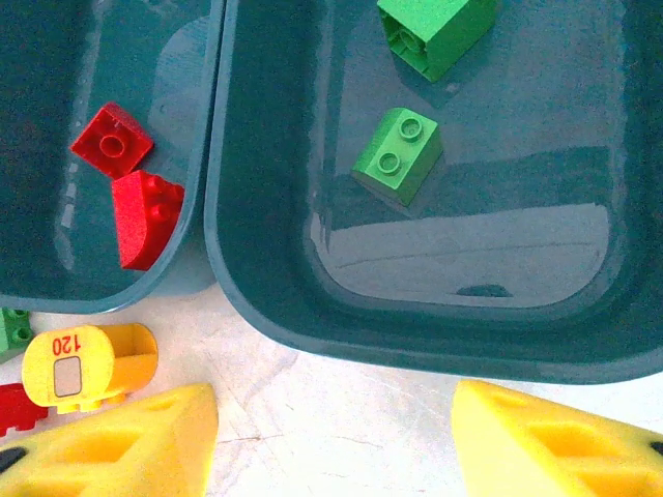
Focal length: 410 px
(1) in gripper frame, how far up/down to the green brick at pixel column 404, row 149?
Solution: 36 millimetres up
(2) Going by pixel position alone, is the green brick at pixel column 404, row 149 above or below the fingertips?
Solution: above
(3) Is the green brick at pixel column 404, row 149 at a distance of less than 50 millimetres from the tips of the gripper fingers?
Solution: no
